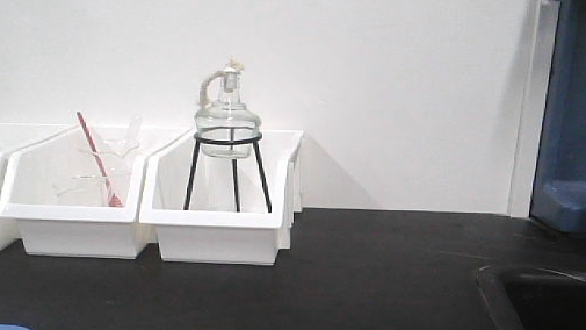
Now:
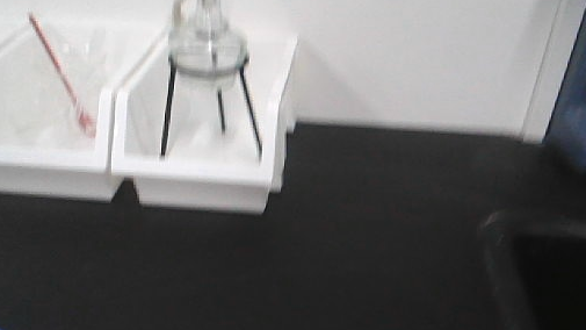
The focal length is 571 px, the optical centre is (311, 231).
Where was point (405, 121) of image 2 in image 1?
[401, 204]
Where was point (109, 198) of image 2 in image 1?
[135, 255]
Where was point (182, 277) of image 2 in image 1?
[198, 306]
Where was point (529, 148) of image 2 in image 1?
[516, 220]
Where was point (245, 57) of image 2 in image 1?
[258, 135]
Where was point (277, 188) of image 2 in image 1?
[286, 246]
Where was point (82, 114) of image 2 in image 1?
[114, 195]
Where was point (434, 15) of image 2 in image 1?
[419, 110]
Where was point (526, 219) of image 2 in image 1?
[516, 266]
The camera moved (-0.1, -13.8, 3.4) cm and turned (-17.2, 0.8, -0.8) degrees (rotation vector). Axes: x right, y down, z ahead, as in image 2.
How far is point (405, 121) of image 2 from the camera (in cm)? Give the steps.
In image 1: (401, 204)
Lens distortion: small
Without the rotation = (401, 204) rotated by (17.2, -0.8, 0.8) degrees = (400, 26)
Parallax in y = 26 - 121 = -95 px
Pixels from centre = 26 - 231 = -205 px
Depth = (focal length * move down - pixels from centre * move ahead) / parallax = (571 * (-13.8) - (-205) * 3.4) / (-95) = (-7879.8 - (-697)) / (-95) = -7182.8 / (-95) = 75.6 cm
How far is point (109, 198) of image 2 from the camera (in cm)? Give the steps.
In image 1: (135, 255)
Lens distortion: small
Without the rotation = (135, 255) rotated by (17.2, -0.8, 0.8) degrees = (121, 77)
Parallax in y = 77 - 198 = -121 px
Pixels from centre = 77 - 231 = -154 px
Depth = (focal length * move down - pixels from centre * move ahead) / parallax = (571 * (-13.8) - (-154) * 3.4) / (-121) = (-7879.8 - (-523.6)) / (-121) = -7356.2 / (-121) = 60.8 cm
